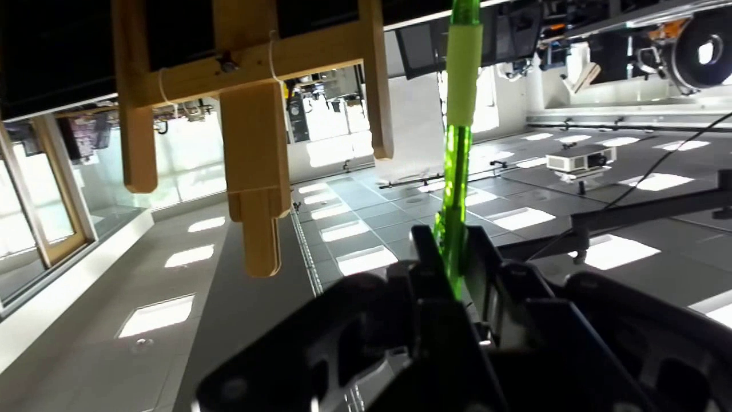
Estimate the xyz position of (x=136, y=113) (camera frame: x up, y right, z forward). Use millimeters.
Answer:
(182, -446, 807)

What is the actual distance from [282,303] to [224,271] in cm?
123.4

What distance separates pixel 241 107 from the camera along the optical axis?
74.9cm

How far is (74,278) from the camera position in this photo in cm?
416.0

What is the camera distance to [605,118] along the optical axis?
8196 mm

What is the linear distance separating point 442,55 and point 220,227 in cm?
495.6

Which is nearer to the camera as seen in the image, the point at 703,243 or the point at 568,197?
the point at 703,243

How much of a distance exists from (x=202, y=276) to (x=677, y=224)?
5186mm

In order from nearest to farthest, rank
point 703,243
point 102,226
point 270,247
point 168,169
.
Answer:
1. point 270,247
2. point 703,243
3. point 102,226
4. point 168,169

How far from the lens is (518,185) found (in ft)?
21.286

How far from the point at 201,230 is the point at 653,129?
8.003 m

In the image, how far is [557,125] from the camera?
28.761 ft

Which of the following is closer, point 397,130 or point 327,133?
point 397,130

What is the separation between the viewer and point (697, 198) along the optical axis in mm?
635

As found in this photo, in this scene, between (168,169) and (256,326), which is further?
(168,169)

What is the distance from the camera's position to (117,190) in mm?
6120

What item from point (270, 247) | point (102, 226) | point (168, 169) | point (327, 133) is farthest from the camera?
point (327, 133)

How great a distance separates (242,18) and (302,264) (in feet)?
13.661

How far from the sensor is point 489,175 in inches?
287.01

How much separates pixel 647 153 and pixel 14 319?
26.770ft

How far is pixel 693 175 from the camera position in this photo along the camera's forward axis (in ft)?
17.857

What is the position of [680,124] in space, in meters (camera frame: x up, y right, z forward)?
(1.415, 5.301, 7.144)

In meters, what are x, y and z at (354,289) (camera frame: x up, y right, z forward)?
(-0.023, -0.004, 0.116)
